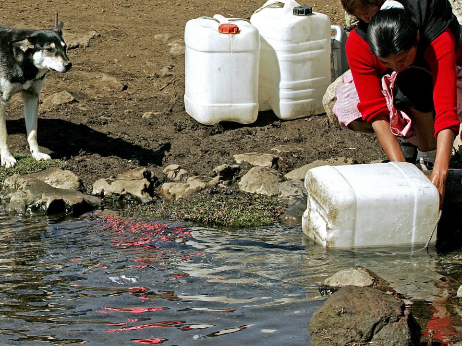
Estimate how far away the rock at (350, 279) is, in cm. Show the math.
Opposite edges: (318, 284), (389, 283)
Actual span ≈ 38.9 cm
Span in the image = sqrt((389 - 318)^2 + (284 - 283)^2) = 71 px
Focal length ≈ 900 px
Distance from the camera = focal length * actual span / span in the image = 900 * 38.9 / 71 = 493.1 cm
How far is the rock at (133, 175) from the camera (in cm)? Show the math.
Opposite edges: (116, 176), (156, 179)
Actual span ≈ 32.7 cm
Span in the image = sqrt((156 - 116)^2 + (179 - 176)^2) = 40 px
Distance from the camera = focal length * actual span / span in the image = 900 * 32.7 / 40 = 735.8 cm
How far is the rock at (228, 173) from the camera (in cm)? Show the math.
Opposite edges: (213, 171), (241, 170)
Actual span ≈ 22.7 cm
Span in the image = sqrt((241 - 213)^2 + (171 - 170)^2) = 28 px
Distance from the camera = focal length * actual span / span in the image = 900 * 22.7 / 28 = 729.6 cm
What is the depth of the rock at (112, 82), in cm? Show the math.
Opposite edges: (100, 80), (127, 88)
Actual span ≈ 30.6 cm
Span in the image = sqrt((127 - 100)^2 + (88 - 80)^2) = 28 px
Distance from the camera = focal length * actual span / span in the image = 900 * 30.6 / 28 = 983.6 cm
